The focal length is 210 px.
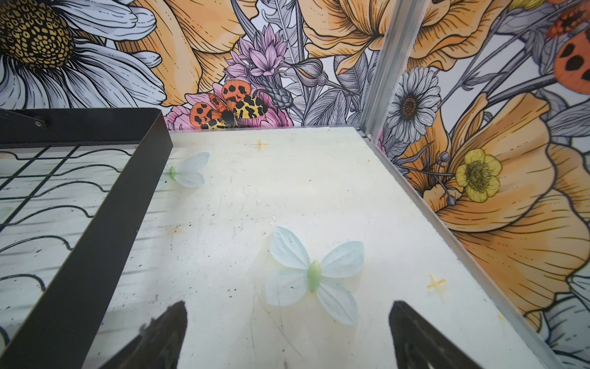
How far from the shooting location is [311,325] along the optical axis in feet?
0.576

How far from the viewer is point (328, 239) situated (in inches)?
9.34

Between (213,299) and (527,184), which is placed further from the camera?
(527,184)

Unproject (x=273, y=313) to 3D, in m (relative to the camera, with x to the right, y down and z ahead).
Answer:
(-0.014, 0.096, 0.180)

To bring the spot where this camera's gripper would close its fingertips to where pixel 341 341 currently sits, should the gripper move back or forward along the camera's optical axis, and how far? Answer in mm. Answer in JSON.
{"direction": "forward", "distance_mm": 75}

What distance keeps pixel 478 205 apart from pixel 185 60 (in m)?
0.487

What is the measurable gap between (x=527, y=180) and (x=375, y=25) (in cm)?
32.0

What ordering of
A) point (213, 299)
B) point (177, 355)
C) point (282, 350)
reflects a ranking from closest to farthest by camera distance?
point (177, 355) → point (282, 350) → point (213, 299)

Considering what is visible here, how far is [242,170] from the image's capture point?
1.027 ft

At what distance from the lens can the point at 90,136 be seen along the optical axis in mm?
289

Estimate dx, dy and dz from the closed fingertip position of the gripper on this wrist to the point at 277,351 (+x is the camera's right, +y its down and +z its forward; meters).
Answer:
(-0.008, 0.064, 0.067)

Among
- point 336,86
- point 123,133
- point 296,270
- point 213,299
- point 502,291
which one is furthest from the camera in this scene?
point 336,86

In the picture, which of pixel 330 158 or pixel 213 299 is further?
pixel 330 158

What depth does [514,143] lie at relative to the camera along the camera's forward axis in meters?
0.232

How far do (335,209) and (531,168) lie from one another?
209 mm

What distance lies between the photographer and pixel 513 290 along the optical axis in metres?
0.243

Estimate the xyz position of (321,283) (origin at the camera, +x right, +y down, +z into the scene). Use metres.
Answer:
(0.032, 0.080, 0.201)

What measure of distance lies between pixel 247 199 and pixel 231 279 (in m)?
0.102

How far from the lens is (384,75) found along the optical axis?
1.331 ft

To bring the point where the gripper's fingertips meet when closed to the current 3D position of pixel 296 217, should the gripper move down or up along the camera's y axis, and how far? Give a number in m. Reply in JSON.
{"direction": "up", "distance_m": 0.024}

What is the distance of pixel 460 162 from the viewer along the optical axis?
0.294m

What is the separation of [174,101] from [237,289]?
1.159 ft

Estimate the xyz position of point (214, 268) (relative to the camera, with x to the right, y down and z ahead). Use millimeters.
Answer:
(-74, 68, 203)

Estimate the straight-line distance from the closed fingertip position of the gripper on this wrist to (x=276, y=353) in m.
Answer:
0.093

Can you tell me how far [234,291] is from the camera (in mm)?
190

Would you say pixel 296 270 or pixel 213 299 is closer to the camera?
pixel 213 299

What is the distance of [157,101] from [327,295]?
1.371 feet
